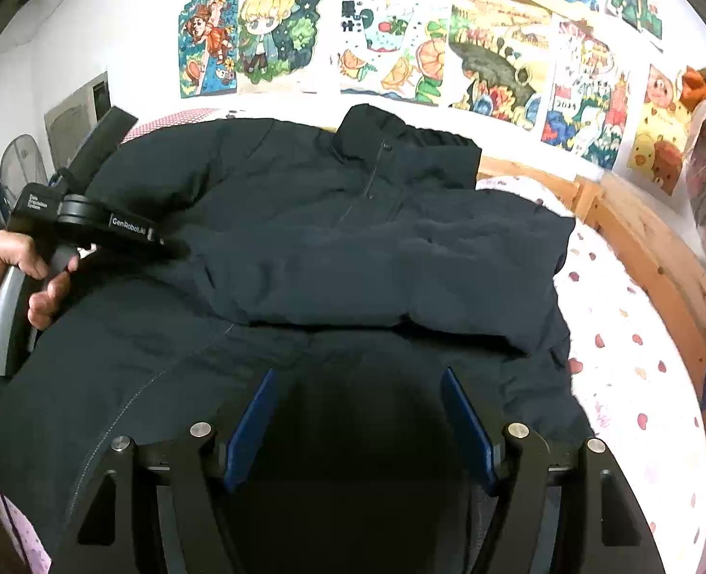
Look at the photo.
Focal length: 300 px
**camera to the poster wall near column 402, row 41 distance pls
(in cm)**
The poster wall near column 402, row 41 sits 52.6 centimeters from the camera.

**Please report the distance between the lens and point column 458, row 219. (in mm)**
Seen from the camera, point column 458, row 219 lies at a depth of 369 millimeters.

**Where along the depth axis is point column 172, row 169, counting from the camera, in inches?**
Looking through the camera, point column 172, row 169 is about 12.8 inches away.

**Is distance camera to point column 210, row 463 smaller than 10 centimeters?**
Yes.

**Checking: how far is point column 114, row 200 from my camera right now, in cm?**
The distance from the camera to point column 114, row 200 is 27.0 centimeters.

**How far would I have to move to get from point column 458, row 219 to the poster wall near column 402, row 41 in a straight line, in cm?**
The direct distance between point column 458, row 219 and the poster wall near column 402, row 41 works out to 52.8 centimeters.

